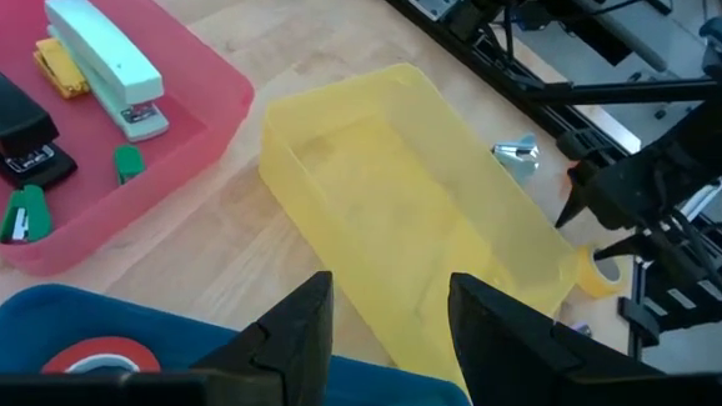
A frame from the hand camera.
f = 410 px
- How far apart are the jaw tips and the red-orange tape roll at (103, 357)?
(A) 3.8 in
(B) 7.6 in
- (B)
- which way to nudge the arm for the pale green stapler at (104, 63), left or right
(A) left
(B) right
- (A)
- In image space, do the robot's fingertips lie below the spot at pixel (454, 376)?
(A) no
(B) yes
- (A)
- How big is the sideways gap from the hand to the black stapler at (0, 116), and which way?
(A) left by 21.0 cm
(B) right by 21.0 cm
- (A)
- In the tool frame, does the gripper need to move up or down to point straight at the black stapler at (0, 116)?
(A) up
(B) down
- (A)
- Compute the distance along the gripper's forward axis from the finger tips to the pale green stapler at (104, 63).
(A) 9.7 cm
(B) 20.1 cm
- (B)
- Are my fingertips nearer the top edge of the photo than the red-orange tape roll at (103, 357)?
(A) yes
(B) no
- (A)
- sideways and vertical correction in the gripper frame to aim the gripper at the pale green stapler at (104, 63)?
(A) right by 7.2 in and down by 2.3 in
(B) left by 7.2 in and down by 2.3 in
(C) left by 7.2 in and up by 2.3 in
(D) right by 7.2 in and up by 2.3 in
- (C)
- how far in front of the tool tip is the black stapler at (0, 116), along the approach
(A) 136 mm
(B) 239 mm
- (A)
